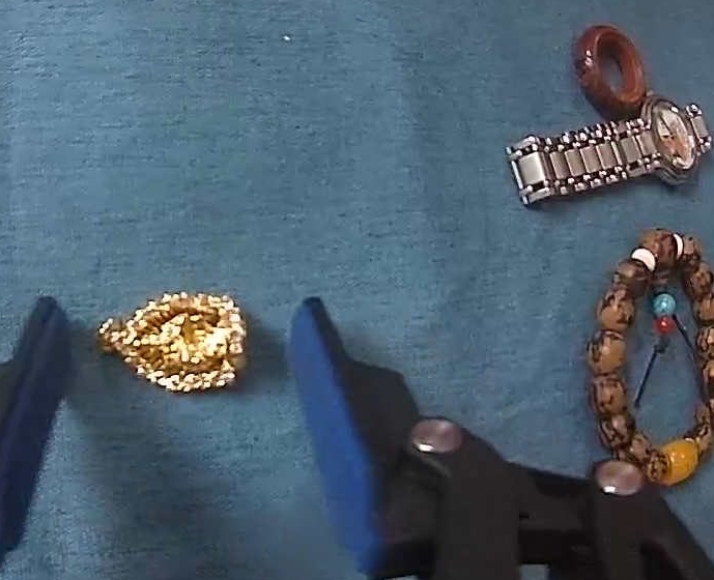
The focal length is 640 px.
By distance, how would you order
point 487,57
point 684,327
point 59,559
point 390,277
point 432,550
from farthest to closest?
point 684,327, point 487,57, point 390,277, point 59,559, point 432,550

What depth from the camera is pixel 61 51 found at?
0.120 metres

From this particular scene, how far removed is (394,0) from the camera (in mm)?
157

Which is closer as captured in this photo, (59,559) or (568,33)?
(59,559)

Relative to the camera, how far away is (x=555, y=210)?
0.561 feet

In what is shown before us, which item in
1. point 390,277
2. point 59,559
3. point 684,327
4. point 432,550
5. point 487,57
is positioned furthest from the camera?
point 684,327

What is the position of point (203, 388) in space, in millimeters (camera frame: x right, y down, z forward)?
(-30, 20, 125)

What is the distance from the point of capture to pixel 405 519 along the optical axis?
7.9 cm

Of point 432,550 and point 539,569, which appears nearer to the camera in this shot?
point 432,550

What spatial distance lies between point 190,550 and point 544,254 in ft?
0.369

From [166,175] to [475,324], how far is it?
0.265ft

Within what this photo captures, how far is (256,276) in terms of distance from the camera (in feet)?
0.435

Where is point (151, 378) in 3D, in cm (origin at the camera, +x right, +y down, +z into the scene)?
(-3.9, 1.8, 12.0)

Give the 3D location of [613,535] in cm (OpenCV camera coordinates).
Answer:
(3.4, 3.2, 7.3)

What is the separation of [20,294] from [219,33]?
7.4 centimetres

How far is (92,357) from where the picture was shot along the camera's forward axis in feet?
0.383

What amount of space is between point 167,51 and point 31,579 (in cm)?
11.8

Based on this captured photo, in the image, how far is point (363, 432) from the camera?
90 mm

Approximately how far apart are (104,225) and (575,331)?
4.87 inches

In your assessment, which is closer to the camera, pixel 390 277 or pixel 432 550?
pixel 432 550

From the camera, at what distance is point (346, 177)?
0.144m

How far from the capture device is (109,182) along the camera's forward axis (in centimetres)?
12.1

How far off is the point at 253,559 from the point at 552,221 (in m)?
0.113
